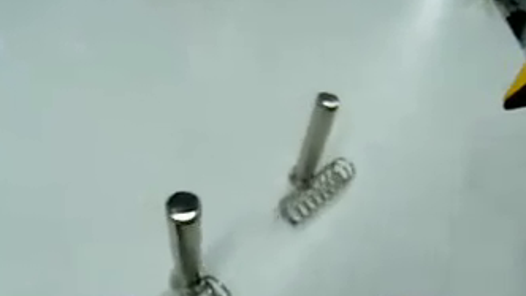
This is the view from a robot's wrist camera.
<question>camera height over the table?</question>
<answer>5.7 inches.</answer>
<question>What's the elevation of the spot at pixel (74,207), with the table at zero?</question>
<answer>0.0 inches.</answer>
